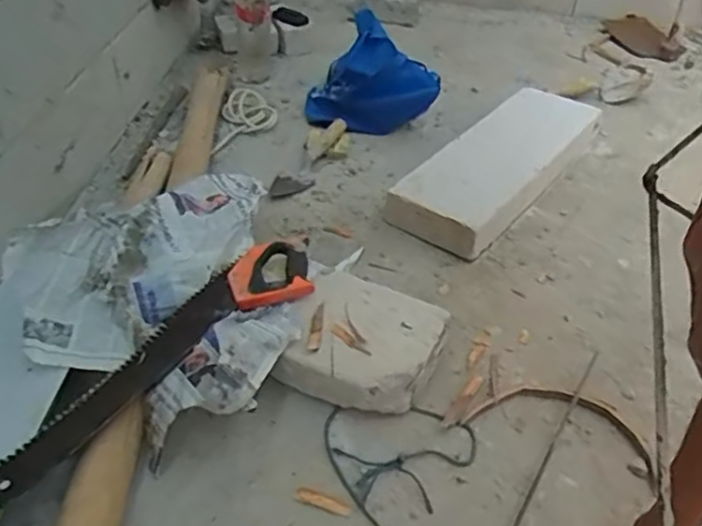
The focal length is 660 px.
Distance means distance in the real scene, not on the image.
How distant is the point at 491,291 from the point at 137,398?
64.2cm

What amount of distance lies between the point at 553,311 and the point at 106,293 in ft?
2.439

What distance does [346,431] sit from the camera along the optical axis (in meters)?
0.951

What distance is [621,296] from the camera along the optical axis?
1180 mm

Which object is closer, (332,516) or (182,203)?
(332,516)

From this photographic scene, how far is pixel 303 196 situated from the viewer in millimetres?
1385

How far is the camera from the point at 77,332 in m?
0.928

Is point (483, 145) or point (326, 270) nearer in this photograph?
point (326, 270)

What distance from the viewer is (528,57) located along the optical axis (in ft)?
7.206

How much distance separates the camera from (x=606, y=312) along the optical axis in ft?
3.791

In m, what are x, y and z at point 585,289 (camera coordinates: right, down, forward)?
(0.430, 0.049, 1.204)

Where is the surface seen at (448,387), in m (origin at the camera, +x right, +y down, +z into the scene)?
(0.151, 0.191, 1.013)

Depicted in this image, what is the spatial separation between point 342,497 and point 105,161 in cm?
92.2

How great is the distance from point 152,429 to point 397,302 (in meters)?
0.411

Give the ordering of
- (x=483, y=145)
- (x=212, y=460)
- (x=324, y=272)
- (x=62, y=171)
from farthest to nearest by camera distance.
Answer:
(x=483, y=145), (x=62, y=171), (x=324, y=272), (x=212, y=460)

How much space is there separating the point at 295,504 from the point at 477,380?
34.7 cm

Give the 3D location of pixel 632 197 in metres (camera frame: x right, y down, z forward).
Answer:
(0.624, -0.146, 1.457)

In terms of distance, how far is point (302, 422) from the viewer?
957 millimetres

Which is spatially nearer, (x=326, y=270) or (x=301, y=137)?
(x=326, y=270)

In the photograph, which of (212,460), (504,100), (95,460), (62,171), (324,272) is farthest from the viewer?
(504,100)

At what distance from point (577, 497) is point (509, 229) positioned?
57.6 cm

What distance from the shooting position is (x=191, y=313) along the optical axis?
0.985m

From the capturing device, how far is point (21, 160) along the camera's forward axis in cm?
113.1
